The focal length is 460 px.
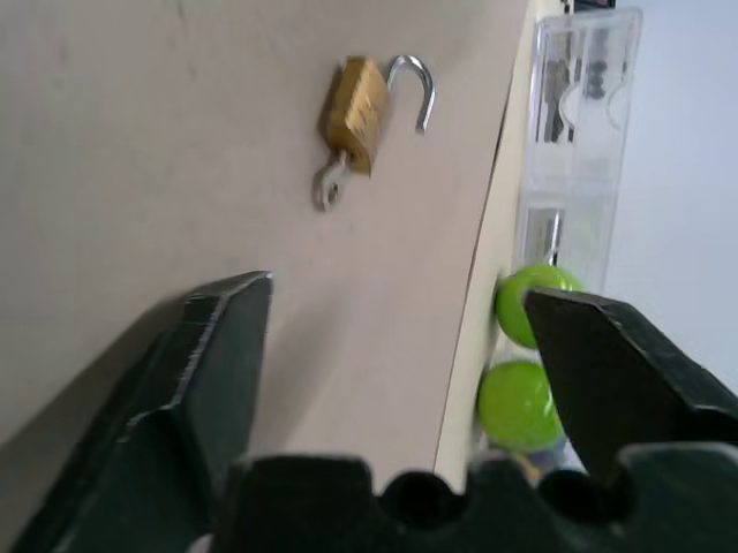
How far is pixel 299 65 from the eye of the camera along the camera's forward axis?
4.16 inches

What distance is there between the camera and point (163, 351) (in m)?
0.06

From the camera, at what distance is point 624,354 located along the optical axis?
0.07 m

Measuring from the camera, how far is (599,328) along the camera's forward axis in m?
0.07

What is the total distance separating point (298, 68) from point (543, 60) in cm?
39.5

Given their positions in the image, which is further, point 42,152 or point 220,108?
point 220,108

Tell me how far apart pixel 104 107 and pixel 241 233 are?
36 millimetres

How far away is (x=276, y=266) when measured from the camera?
0.11 m

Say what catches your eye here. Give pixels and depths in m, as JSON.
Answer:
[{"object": "padlock", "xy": [354, 100], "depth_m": 0.118}]

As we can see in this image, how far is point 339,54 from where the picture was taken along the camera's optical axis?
12.0cm

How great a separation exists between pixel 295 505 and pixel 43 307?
0.154ft

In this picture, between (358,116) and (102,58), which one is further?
(358,116)

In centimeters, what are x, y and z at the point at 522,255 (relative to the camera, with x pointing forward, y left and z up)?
(45.7, -15.9, 2.0)

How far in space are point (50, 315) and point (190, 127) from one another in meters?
0.04

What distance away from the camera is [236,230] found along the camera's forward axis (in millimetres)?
96

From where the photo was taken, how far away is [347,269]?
140 mm

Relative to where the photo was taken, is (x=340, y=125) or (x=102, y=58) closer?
(x=102, y=58)

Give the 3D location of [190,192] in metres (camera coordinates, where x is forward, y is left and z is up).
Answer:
(0.083, 0.032, 0.015)
